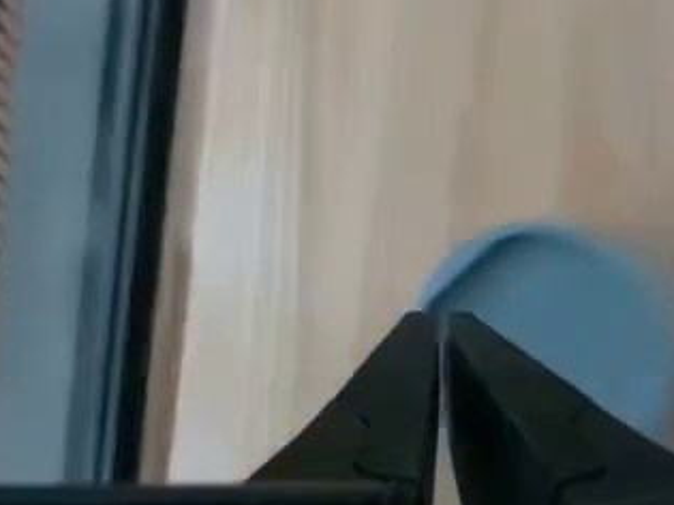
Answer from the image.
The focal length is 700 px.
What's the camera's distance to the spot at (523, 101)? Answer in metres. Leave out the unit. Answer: 0.224
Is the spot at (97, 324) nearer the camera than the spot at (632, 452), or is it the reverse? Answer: spot at (632, 452)
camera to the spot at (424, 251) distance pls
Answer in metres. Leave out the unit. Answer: 0.242
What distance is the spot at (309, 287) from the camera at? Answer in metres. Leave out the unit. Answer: 0.268
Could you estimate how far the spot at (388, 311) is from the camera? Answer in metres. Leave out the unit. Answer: 0.250
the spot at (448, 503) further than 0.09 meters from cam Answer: yes
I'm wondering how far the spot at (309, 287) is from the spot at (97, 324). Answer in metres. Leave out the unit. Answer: 0.158
